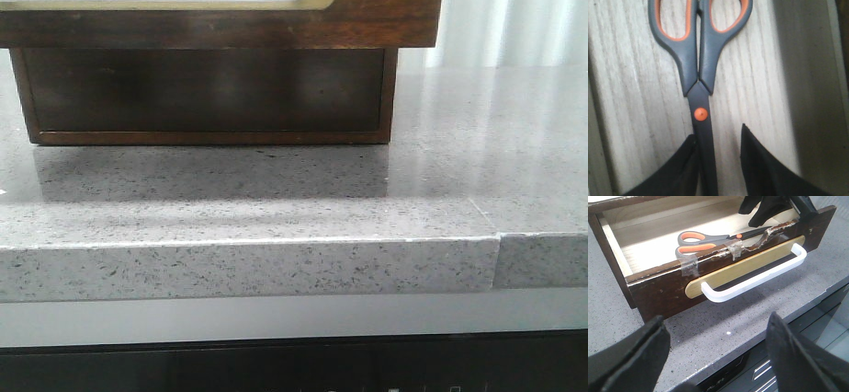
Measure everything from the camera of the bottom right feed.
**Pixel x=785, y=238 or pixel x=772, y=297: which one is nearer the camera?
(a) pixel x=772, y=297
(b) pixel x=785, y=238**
b

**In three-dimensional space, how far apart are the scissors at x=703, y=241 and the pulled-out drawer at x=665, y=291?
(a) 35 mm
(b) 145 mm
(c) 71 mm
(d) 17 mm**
b

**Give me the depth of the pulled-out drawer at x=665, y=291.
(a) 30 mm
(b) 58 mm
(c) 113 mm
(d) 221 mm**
d

